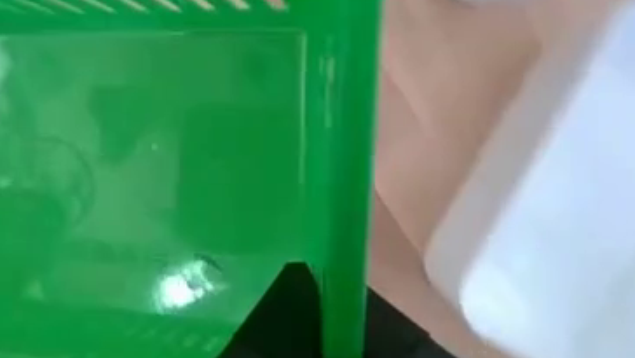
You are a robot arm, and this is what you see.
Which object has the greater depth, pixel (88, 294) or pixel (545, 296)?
For pixel (88, 294) versus pixel (545, 296), the deeper object is pixel (545, 296).
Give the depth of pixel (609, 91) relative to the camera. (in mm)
Pixel (609, 91) has a depth from the camera of 362 millimeters.
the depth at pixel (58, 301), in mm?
The image puts pixel (58, 301) at a depth of 210 millimeters.
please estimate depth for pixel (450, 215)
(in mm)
The camera's distance to pixel (450, 215) comes out to 357 millimeters.
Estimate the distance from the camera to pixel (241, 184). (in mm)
Along the camera's viewing axis, pixel (241, 184) is 197 millimeters out.
